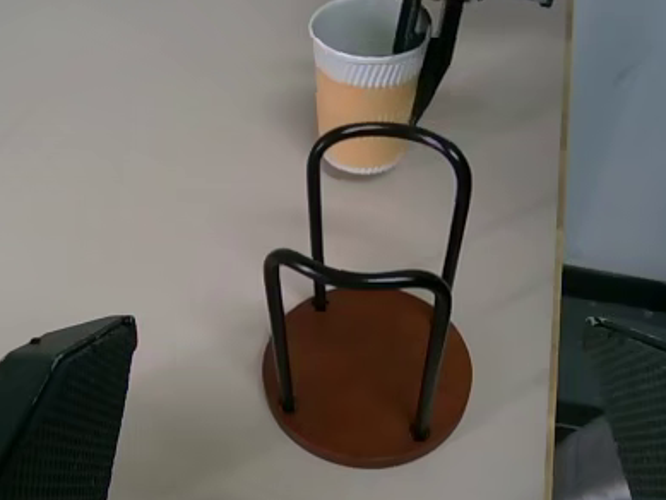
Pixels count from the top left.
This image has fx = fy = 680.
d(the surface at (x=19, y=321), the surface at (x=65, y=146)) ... 158 millimeters
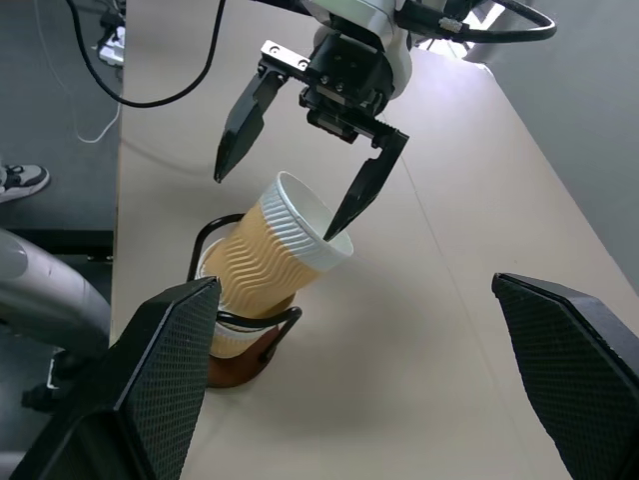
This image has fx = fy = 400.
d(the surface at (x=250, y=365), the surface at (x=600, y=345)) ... 319 millimeters
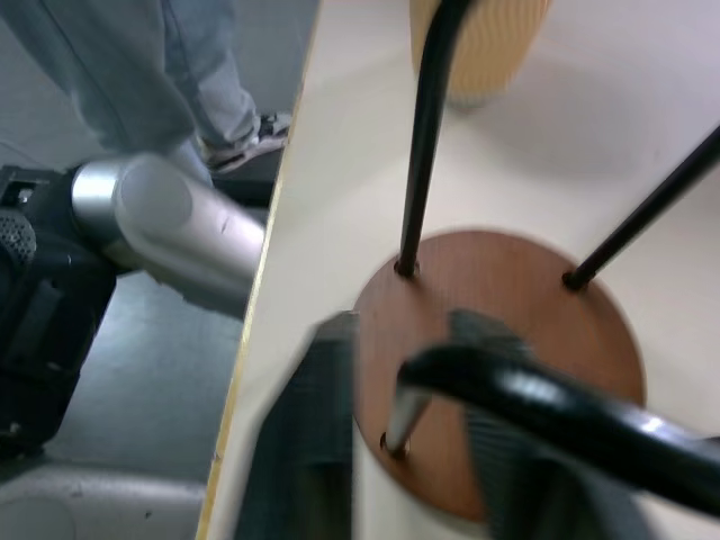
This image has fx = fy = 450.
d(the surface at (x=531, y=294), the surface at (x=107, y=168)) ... 297 millimeters
